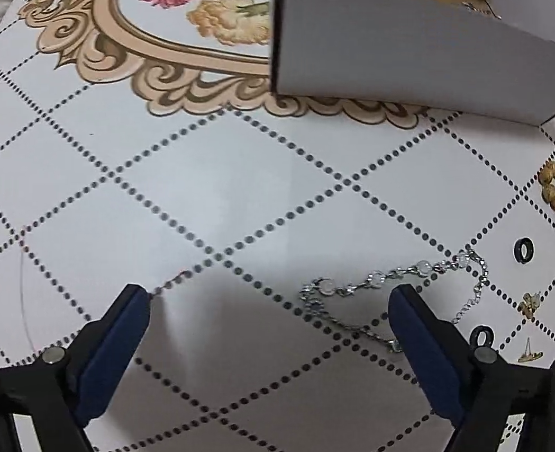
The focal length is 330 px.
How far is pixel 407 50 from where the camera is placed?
106 millimetres

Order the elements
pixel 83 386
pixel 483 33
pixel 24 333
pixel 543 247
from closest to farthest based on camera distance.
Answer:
pixel 83 386
pixel 483 33
pixel 24 333
pixel 543 247

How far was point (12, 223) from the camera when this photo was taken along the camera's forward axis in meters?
0.124

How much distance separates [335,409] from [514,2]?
0.272 metres

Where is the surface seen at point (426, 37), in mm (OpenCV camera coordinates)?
(56, -68, 96)

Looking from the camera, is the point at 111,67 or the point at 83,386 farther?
the point at 111,67

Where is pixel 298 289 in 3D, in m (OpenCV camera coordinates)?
(0.008, 0.025, 0.128)

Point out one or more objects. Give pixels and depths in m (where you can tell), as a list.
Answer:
- box [411, 47]: 0.104 m
- bench [244, 175]: 0.135 m
- chain [376, 279]

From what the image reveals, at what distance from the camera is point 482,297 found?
13.1cm

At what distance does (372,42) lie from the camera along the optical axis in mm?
103

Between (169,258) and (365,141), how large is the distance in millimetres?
100

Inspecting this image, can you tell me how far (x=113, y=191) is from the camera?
0.428 ft

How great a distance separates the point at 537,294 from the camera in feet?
0.434

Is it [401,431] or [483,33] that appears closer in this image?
[483,33]

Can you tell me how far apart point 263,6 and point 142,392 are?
20.5 centimetres

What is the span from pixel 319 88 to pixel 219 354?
0.399ft

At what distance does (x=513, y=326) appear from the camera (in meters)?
0.129

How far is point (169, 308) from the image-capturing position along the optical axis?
12.4 cm
